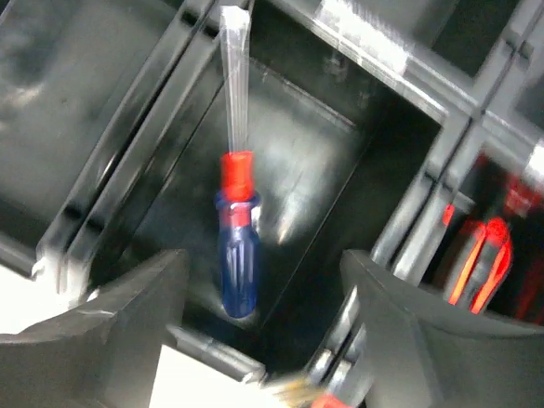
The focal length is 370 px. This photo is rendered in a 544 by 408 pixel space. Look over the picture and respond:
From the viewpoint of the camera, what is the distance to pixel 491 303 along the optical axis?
0.23 metres

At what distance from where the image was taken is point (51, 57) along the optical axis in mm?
201

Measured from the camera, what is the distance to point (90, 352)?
0.08 meters

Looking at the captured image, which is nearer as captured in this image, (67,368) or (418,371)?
(67,368)

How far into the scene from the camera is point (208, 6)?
14.3 centimetres

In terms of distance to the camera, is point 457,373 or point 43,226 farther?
point 43,226

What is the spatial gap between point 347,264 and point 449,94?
0.288ft

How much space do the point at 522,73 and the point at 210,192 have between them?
0.555 feet

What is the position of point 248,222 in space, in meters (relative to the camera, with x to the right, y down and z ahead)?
(-0.013, 0.010, 0.196)

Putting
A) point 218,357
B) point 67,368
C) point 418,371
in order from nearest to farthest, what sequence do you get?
1. point 67,368
2. point 418,371
3. point 218,357

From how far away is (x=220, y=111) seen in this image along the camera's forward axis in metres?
0.22

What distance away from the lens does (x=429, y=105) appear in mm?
161

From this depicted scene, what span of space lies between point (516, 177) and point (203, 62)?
0.506 ft

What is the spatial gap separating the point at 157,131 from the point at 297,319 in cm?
12.2

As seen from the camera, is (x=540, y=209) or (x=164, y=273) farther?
(x=540, y=209)

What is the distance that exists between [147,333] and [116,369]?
2.5cm

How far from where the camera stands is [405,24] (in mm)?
233

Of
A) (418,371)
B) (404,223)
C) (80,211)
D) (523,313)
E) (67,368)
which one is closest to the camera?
(67,368)

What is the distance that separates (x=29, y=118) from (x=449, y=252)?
261 millimetres

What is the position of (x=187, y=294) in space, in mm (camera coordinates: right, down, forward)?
(-52, 55, 223)

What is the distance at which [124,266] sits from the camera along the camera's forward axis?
0.21 metres

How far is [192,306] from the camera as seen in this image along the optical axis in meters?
0.22

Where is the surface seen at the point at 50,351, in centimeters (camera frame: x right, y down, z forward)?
(-4.2, 2.8, 6.9)
